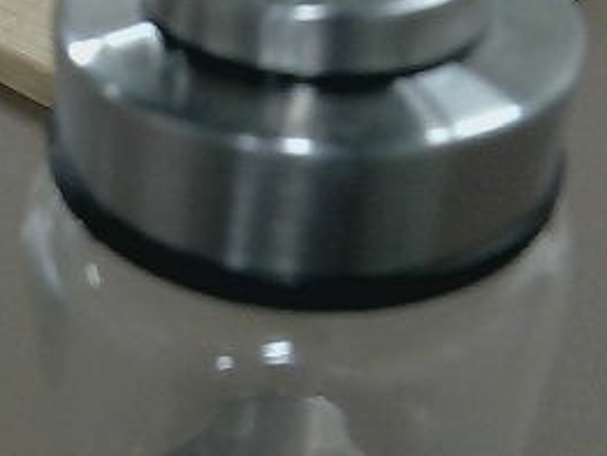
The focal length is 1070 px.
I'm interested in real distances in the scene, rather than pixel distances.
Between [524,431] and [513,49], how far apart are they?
19.0 cm

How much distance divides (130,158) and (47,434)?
0.621ft

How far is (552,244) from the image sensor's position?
0.316m

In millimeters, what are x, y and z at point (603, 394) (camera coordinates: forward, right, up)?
(292, 77, -43)

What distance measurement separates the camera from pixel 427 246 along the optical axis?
0.093m

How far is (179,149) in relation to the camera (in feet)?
0.290

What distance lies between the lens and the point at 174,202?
0.091 metres

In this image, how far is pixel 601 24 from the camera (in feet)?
1.450

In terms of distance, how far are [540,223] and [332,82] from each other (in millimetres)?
28

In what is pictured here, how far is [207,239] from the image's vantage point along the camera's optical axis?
0.302 feet

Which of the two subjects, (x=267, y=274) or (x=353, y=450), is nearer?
(x=267, y=274)

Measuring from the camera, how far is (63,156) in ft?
0.330

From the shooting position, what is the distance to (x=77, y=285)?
106 mm

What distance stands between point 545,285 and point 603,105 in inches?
4.58

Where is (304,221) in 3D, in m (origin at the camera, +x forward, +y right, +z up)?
(0.089, 0.000, 0.001)

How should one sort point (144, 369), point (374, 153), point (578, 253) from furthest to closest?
1. point (578, 253)
2. point (144, 369)
3. point (374, 153)

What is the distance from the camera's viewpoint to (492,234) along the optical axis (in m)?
0.097

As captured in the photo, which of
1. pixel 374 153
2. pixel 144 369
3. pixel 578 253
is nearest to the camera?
pixel 374 153

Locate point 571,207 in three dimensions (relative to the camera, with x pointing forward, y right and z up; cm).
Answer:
(35.2, 8.4, 0.7)

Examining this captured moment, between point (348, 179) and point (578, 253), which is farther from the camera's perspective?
point (578, 253)

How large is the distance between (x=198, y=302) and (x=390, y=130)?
2.4cm

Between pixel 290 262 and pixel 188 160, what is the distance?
12 millimetres

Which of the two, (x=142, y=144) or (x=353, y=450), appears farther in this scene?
(x=353, y=450)
